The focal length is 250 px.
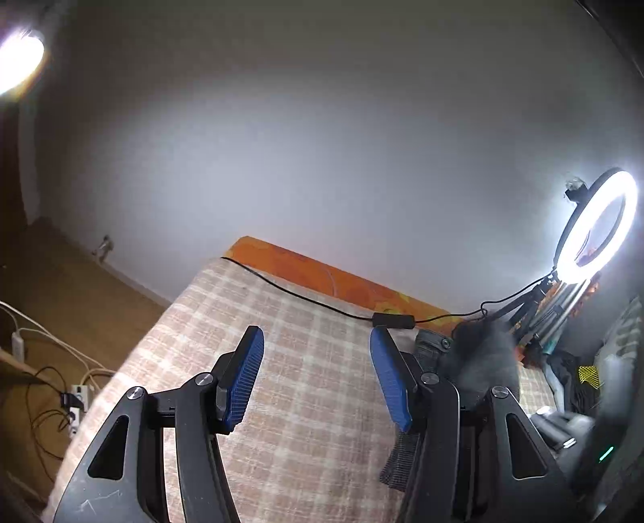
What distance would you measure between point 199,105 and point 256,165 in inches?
5.79

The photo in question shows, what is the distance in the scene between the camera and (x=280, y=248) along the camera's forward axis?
40.8 centimetres

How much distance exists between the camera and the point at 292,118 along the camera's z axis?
0.958 ft

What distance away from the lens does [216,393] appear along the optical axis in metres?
0.07

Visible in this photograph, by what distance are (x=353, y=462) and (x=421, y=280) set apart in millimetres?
319

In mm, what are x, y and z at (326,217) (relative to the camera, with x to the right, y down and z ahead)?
(8, -76, 370)

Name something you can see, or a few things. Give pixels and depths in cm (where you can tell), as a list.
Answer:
- bed cover (306, 402): 22.1 cm
- black cable (298, 295)
- pants (475, 354)
- lit ring light (596, 225)

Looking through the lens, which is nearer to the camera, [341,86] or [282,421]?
[282,421]

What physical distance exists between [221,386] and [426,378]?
6.9 centimetres

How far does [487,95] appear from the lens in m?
0.22

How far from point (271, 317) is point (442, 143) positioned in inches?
12.85

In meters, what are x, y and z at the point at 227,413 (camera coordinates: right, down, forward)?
(-0.029, 0.044, 0.062)

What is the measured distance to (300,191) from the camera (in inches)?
13.81

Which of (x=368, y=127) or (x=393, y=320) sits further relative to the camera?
(x=393, y=320)

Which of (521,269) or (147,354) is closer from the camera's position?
(147,354)

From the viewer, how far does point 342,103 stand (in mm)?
272

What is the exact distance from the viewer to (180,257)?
1.476 feet

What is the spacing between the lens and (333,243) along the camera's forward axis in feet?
1.29
